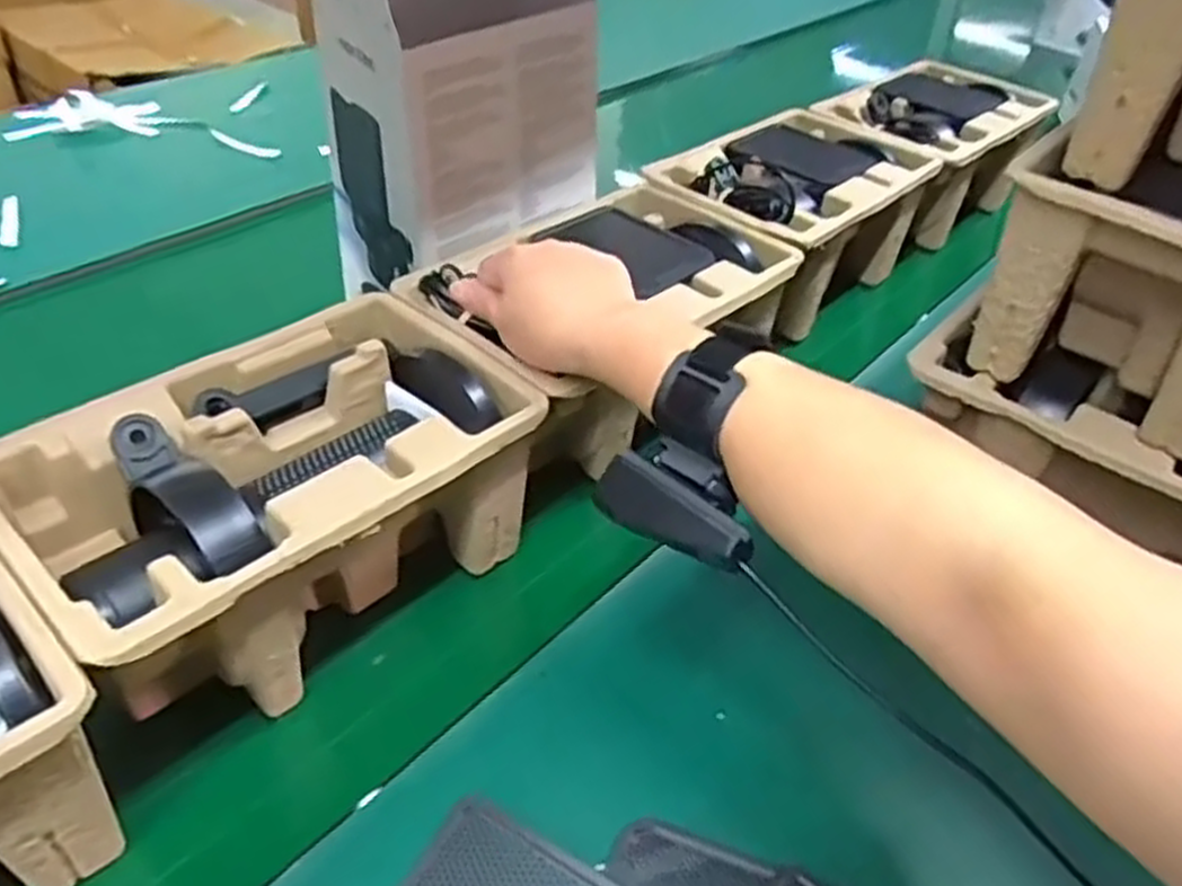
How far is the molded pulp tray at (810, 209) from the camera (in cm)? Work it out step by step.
Opposite edges: (654, 161), (803, 340)
Actual size ≈ 18.8 cm
Size in the image = √((803 − 654)² + (340 − 161)²) = 233 px
Focal length ≈ 890 px
Distance from the camera = focal length × actual size ÷ size in the image = 890 × 18.8 ÷ 233 = 71.8 cm
